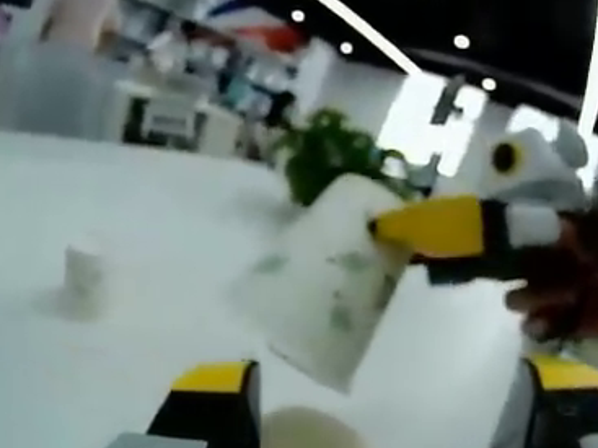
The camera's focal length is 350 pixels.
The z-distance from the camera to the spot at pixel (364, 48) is five hundred eighty-eight centimetres.
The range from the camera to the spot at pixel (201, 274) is fifty-two centimetres.
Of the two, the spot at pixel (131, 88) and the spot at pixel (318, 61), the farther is the spot at pixel (318, 61).
